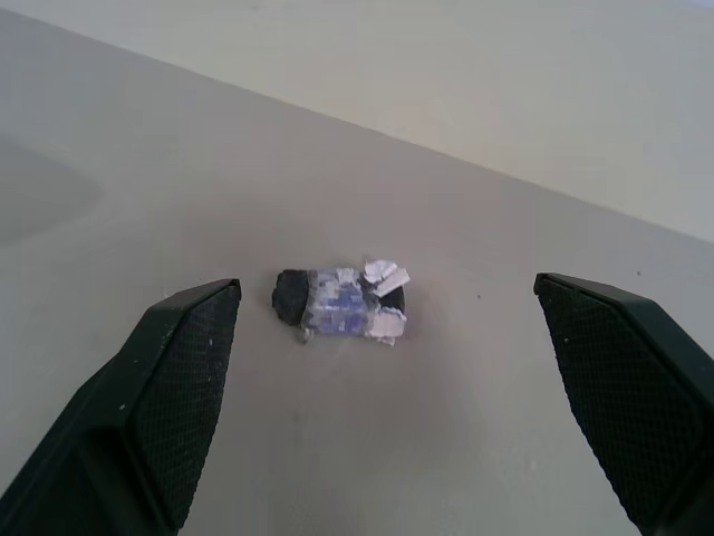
(1) Find the distance between the spot at pixel x=664, y=392 and the camera. I need it in centimeters.
Solution: 6.1 centimeters
(2) How far from the camera would you say the spot at pixel x=333, y=377 is? I need it in centimeters.
Solution: 13.7 centimeters
(3) What's the length of the vector from the spot at pixel x=623, y=498 to the spot at pixel x=647, y=396? I need it in centimeters.
Solution: 1.9 centimeters
